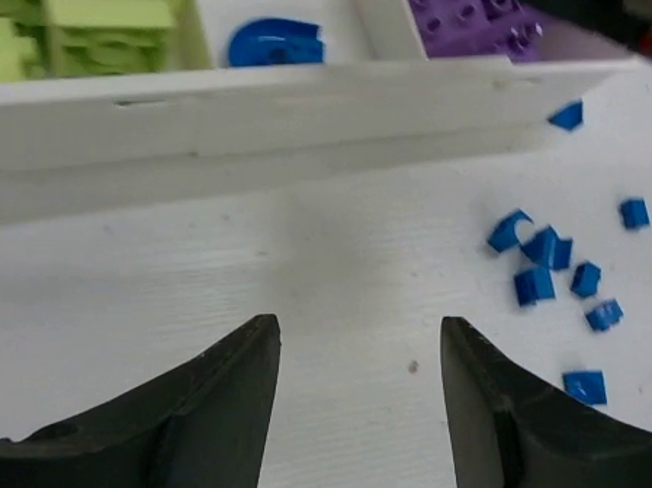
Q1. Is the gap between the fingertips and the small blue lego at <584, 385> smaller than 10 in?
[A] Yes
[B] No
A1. [A]

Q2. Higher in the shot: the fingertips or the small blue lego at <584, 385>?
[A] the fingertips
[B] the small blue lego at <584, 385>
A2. [A]

